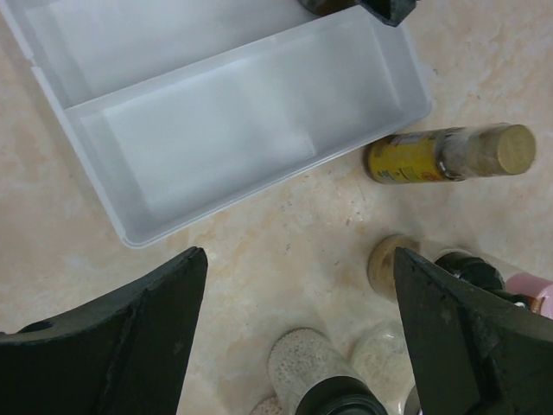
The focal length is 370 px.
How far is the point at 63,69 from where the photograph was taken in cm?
28.2

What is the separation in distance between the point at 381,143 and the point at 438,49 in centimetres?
12.5

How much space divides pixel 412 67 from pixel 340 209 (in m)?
0.137

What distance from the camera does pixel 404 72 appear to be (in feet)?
1.046

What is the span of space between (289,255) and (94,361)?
0.270 metres

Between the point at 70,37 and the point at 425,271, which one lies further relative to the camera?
the point at 70,37

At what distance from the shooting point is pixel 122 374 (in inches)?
3.16

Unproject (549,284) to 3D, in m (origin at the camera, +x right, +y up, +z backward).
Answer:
(0.210, -0.060, -0.273)

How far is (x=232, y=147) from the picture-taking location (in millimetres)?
316

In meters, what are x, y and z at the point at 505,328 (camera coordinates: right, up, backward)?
(0.044, -0.023, -0.069)

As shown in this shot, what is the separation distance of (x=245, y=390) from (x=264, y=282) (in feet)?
0.328

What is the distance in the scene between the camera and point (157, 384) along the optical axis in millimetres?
100

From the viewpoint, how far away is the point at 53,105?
248 mm

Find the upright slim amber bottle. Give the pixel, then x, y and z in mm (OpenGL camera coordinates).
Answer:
(444, 154), at (110, 35, -236)

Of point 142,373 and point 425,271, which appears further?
point 425,271

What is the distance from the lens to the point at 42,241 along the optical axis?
0.291 metres

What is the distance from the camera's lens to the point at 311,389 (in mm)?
253

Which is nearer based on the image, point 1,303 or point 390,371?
point 1,303
